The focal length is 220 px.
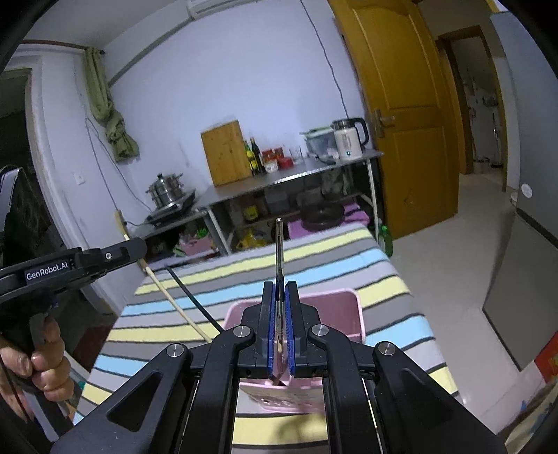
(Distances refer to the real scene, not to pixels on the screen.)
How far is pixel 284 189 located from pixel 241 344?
154.5 centimetres

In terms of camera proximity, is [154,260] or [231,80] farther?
[154,260]

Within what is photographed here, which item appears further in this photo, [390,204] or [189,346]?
[390,204]

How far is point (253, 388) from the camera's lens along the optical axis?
17.8cm

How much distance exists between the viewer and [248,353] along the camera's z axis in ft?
0.225

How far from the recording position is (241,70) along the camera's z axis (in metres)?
1.232

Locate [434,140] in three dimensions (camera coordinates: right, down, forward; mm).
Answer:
(1164, -691, 1164)

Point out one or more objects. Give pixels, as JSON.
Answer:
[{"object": "metal utensil", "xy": [279, 248]}, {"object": "black chopstick", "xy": [195, 301]}, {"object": "pale chopstick", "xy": [174, 304]}]

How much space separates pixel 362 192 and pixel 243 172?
88.3 centimetres

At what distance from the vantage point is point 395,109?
1.067 m

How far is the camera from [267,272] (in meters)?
0.516

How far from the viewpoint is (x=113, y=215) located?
47.56 inches

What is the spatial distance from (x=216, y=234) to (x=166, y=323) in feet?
2.984

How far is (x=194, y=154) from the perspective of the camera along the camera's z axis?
59.39 inches

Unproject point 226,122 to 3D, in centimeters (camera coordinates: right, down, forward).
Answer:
(-37.6, -83.0, 141.3)

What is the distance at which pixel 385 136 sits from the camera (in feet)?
3.776

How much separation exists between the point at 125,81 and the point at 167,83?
1.491 ft
